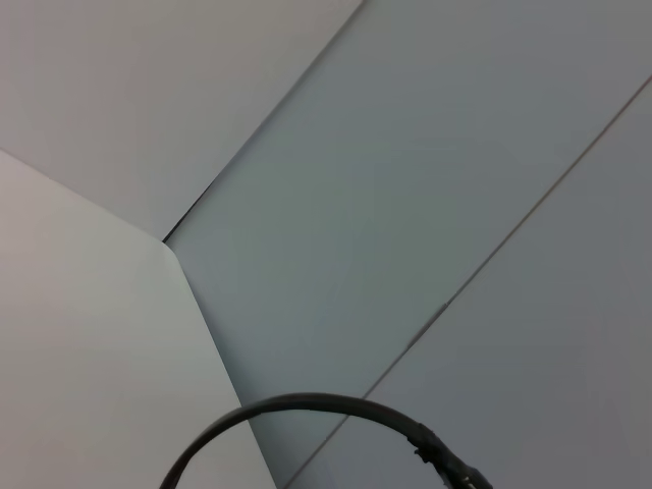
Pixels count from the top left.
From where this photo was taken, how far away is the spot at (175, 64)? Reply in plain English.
It's 0.692 m away.
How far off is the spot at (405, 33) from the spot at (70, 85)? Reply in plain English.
Roughly 0.362 m.
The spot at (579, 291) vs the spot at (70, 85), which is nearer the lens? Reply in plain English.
Looks like the spot at (579, 291).
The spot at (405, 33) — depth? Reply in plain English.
Roughly 0.671 m from the viewpoint.
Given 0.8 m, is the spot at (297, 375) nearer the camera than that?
Yes
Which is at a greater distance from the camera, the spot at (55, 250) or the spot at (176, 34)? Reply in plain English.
The spot at (176, 34), by depth.
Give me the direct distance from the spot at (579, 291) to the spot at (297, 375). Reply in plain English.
Close to 0.263 m.
